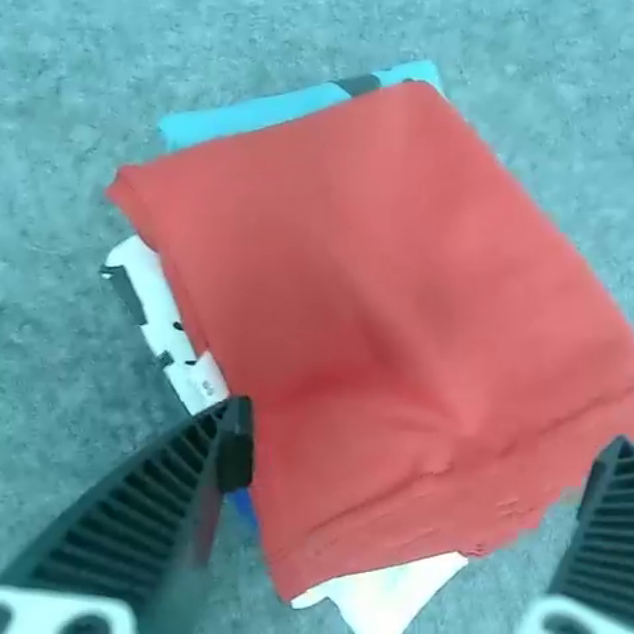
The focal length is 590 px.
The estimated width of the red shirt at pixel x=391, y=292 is 134 mm.
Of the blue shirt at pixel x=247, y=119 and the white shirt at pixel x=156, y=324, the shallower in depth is the white shirt.
